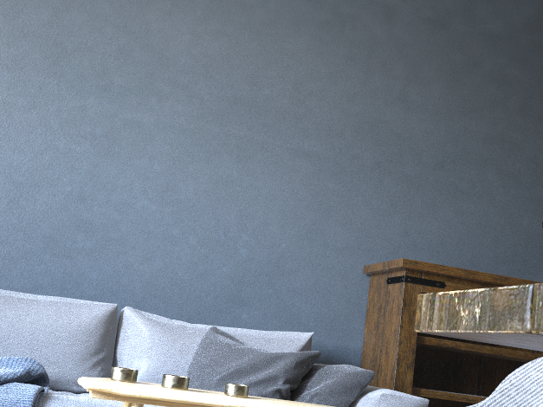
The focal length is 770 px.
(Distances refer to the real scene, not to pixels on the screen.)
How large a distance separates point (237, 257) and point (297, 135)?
0.70 metres

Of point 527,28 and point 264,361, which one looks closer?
point 264,361

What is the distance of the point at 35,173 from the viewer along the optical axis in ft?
11.5

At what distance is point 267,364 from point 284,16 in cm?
188

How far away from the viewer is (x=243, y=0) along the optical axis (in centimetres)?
393

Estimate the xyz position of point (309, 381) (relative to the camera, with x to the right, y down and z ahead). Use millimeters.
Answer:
(150, 703, 3035)

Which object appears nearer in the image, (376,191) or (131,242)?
(131,242)

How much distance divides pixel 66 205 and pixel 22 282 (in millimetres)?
400

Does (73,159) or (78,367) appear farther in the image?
(73,159)

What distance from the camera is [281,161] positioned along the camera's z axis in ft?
12.6

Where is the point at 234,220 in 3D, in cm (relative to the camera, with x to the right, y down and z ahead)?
(-18, 8, 374)

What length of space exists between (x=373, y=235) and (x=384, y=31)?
110 centimetres

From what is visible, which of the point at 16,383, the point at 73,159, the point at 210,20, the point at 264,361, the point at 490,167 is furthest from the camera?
the point at 490,167

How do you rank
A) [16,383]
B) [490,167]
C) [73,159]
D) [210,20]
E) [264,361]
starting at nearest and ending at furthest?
[16,383]
[264,361]
[73,159]
[210,20]
[490,167]

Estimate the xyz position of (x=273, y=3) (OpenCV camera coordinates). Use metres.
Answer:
(0.01, -1.04, 3.98)

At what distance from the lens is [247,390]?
2030 millimetres

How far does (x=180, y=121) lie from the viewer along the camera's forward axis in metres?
3.74

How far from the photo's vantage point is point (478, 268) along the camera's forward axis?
406cm

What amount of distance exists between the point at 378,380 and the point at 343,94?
1.46m

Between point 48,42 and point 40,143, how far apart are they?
492 mm

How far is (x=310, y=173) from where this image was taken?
389cm

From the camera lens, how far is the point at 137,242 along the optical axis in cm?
359

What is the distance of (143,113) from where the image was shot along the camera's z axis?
12.1ft
